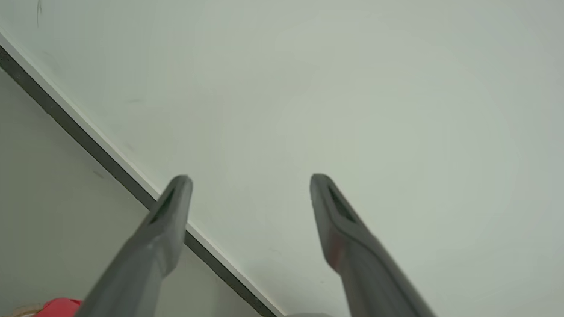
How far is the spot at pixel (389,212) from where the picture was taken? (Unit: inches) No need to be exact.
The range from the camera to the spot at pixel (389,212) is 33 in.
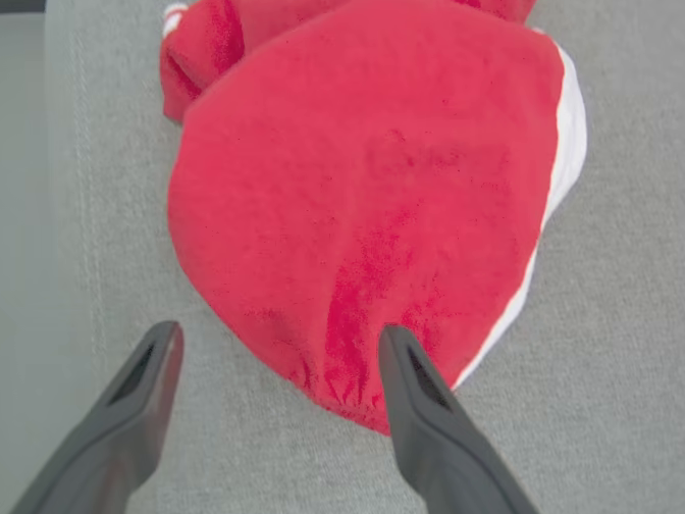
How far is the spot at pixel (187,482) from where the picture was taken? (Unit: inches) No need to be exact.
The range from the camera to the spot at pixel (187,482) is 9 in.
